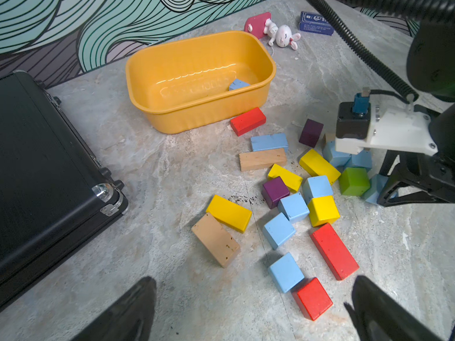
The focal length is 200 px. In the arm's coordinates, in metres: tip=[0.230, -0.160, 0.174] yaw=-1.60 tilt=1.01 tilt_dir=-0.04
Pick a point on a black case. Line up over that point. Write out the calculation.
Black case: pixel (41, 176)
Where the gripper would land: (251, 291)
Gap right in the image ≈ -0.253 m
Gap up in the image ≈ 0.110 m
Image right, in the arm's axes = (cos(yaw), sin(yaw)) = (cos(-1.60), sin(-1.60)) = (-0.029, -1.000)
Image up, in the arm's axes = (-sin(yaw), cos(yaw)) = (1.000, -0.029)
Move = gap right × image right + gap up × image up = -0.253 × (-0.029, -1.000) + 0.110 × (1.000, -0.029) = (0.117, 0.250) m
Goal = tip + move = (0.230, -0.160) + (0.117, 0.250) = (0.347, 0.090) m
Length of the move = √(0.117² + 0.250²) = 0.276 m
Lined up before the move (within 0.02 m)? 0.276 ≥ 0.02, so no
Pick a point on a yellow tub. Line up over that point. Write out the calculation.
Yellow tub: pixel (182, 74)
Where the gripper would land: (251, 291)
Gap right in the image ≈ -0.148 m
Gap up in the image ≈ 0.368 m
Image right, in the arm's axes = (cos(yaw), sin(yaw)) = (cos(-1.60), sin(-1.60)) = (-0.029, -1.000)
Image up, in the arm's axes = (-sin(yaw), cos(yaw)) = (1.000, -0.029)
Move = gap right × image right + gap up × image up = -0.148 × (-0.029, -1.000) + 0.368 × (1.000, -0.029) = (0.372, 0.137) m
Goal = tip + move = (0.230, -0.160) + (0.372, 0.137) = (0.602, -0.023) m
Length of the move = √(0.372² + 0.137²) = 0.396 m
Lined up before the move (within 0.02 m)? 0.396 ≥ 0.02, so no
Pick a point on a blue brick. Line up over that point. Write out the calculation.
Blue brick: pixel (316, 187)
Where the gripper would land: (251, 291)
Gap right in the image ≈ 0.092 m
Gap up in the image ≈ 0.119 m
Image right, in the arm's axes = (cos(yaw), sin(yaw)) = (cos(-1.60), sin(-1.60)) = (-0.029, -1.000)
Image up, in the arm's axes = (-sin(yaw), cos(yaw)) = (1.000, -0.029)
Move = gap right × image right + gap up × image up = 0.092 × (-0.029, -1.000) + 0.119 × (1.000, -0.029) = (0.116, -0.095) m
Goal = tip + move = (0.230, -0.160) + (0.116, -0.095) = (0.346, -0.255) m
Length of the move = √(0.116² + (-0.095)²) = 0.150 m
Lined up before the move (within 0.02 m)? 0.150 ≥ 0.02, so no
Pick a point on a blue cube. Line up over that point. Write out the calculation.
Blue cube: pixel (285, 272)
Where the gripper would land: (251, 291)
Gap right in the image ≈ 0.039 m
Gap up in the image ≈ 0.016 m
Image right, in the arm's axes = (cos(yaw), sin(yaw)) = (cos(-1.60), sin(-1.60)) = (-0.029, -1.000)
Image up, in the arm's axes = (-sin(yaw), cos(yaw)) = (1.000, -0.029)
Move = gap right × image right + gap up × image up = 0.039 × (-0.029, -1.000) + 0.016 × (1.000, -0.029) = (0.015, -0.039) m
Goal = tip + move = (0.230, -0.160) + (0.015, -0.039) = (0.245, -0.199) m
Length of the move = √(0.015² + (-0.039)²) = 0.042 m
Lined up before the move (within 0.02 m)? 0.042 ≥ 0.02, so no
